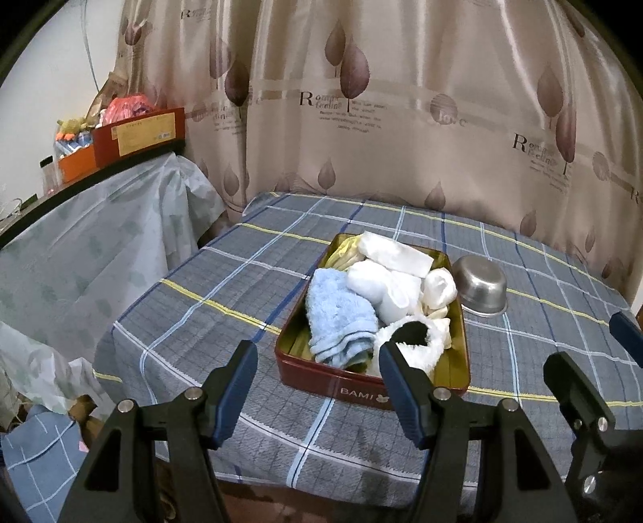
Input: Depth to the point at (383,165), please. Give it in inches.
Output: 21.0 in
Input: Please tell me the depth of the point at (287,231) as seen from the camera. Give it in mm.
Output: 481 mm
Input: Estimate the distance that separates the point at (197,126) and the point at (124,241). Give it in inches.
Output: 17.8 in
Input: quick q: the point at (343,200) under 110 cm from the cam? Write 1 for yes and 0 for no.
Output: 1
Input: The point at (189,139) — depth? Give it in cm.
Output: 69.8 cm
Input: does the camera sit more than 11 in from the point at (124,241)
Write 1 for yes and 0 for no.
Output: 1
